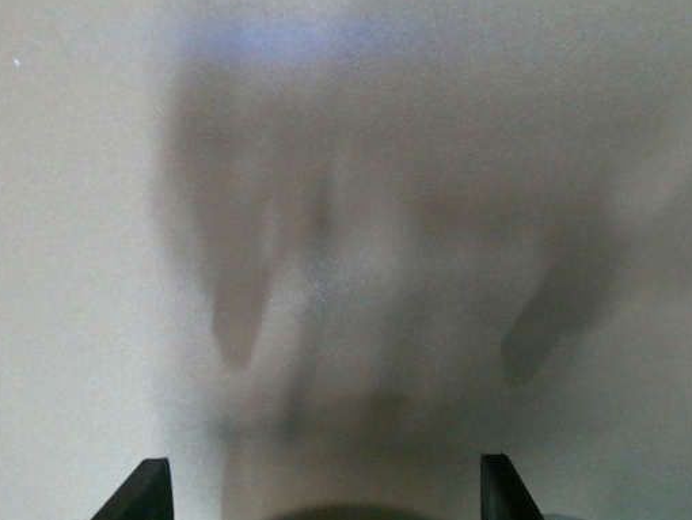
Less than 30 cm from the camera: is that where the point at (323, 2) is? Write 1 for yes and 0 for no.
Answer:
1
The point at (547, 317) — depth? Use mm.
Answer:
approximately 152 mm
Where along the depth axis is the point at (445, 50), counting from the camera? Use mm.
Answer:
approximately 122 mm
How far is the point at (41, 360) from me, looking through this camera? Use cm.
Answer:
approximately 18.0 cm
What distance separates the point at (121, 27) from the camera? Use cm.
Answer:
approximately 12.7 cm
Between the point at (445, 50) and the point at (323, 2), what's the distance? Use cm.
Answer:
approximately 3.0 cm
